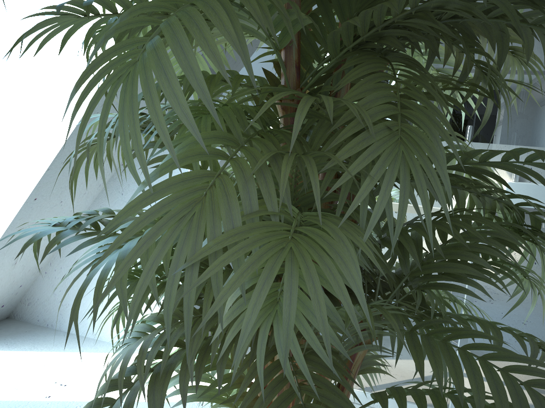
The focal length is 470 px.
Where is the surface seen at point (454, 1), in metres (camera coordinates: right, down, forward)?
(0.21, -0.23, 0.53)

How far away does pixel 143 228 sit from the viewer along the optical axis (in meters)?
0.70

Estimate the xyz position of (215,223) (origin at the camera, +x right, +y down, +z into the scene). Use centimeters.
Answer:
(-4, 2, 36)

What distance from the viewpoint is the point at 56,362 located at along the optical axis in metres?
2.09

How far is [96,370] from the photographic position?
2.05m

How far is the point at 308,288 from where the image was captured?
1.05 feet

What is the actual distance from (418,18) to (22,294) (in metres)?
2.48

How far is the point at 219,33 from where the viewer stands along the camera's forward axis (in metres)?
0.76

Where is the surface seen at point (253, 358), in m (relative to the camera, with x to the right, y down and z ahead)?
(-0.03, 0.21, 0.63)

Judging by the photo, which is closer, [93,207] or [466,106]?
[466,106]

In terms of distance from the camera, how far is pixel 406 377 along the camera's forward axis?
74.3 inches

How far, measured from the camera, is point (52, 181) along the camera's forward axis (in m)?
1.90

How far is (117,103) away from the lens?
1.84 metres

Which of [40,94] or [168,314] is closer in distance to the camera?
[168,314]

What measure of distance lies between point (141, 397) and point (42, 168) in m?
0.97

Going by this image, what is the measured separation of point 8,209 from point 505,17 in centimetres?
186

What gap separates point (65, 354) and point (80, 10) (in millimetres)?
1972

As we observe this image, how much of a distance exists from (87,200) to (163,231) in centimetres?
203

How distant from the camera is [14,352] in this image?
2146 mm

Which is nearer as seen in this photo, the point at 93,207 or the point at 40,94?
the point at 40,94

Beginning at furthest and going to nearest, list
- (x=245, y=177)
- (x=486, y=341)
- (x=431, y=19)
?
1. (x=486, y=341)
2. (x=431, y=19)
3. (x=245, y=177)

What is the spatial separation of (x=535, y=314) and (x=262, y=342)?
215 centimetres

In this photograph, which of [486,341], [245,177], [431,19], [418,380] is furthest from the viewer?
[486,341]
